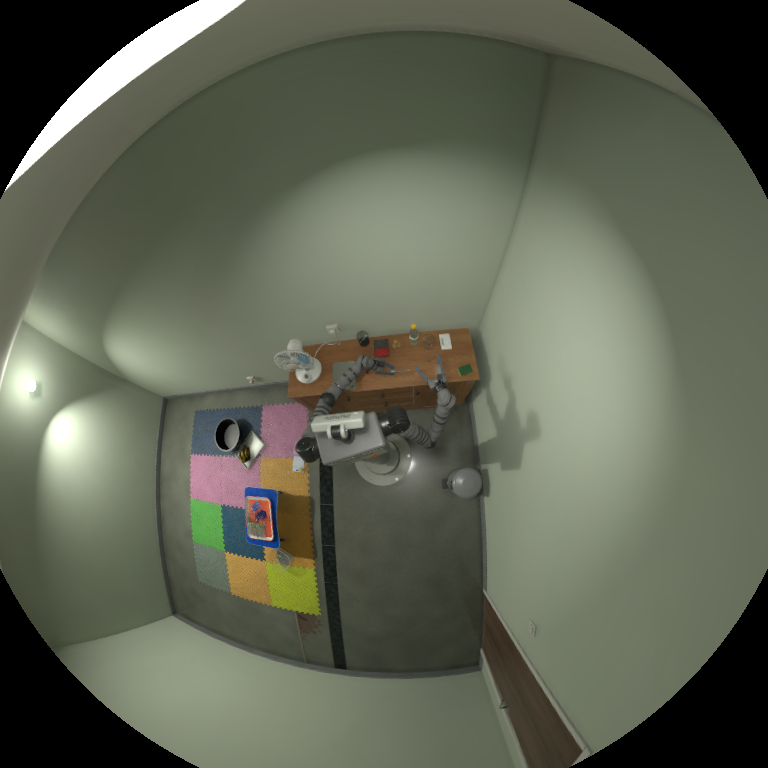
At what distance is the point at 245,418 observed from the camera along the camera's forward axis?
2.671 m

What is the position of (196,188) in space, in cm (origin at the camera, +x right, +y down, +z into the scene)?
(-76.4, -79.6, 62.5)

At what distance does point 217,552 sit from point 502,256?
12.778ft

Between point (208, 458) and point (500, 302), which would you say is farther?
point (208, 458)

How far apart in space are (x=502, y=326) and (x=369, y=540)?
2.133m

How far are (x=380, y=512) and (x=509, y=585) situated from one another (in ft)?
4.368

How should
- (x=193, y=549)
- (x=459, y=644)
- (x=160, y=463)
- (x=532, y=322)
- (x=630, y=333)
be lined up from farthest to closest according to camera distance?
(x=160, y=463)
(x=193, y=549)
(x=459, y=644)
(x=532, y=322)
(x=630, y=333)

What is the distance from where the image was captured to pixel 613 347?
520 millimetres

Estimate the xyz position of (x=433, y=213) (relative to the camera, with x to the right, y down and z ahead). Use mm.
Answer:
(217, -746, 938)

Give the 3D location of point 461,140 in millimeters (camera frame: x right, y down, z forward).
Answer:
(278, -875, 595)

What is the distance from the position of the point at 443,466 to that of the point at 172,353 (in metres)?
2.780

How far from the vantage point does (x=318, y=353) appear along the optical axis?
1.915 m

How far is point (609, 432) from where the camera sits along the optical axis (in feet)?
1.823

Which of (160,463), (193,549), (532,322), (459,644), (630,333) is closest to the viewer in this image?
(630,333)

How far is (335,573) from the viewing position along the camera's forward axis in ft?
6.619

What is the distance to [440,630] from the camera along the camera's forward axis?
167.5cm

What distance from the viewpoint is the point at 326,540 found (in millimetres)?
2147

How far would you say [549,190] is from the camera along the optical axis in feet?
1.991

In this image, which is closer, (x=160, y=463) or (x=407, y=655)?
(x=407, y=655)

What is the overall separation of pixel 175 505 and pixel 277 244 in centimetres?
354.7

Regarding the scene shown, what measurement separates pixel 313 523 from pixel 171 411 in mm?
2712

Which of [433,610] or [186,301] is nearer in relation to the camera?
[186,301]

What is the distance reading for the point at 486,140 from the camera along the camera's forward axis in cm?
57.9
